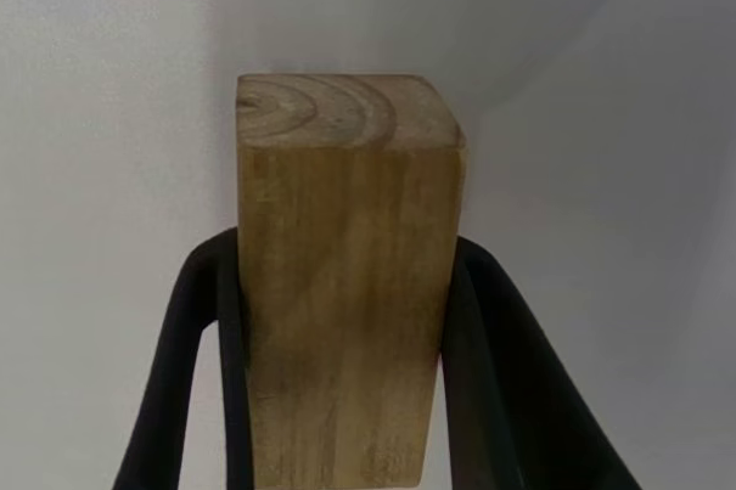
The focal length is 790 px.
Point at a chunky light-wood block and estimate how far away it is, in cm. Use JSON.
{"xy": [346, 281], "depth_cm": 10.7}
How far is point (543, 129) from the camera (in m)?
0.131
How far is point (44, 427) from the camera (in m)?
0.188
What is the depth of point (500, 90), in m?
0.129
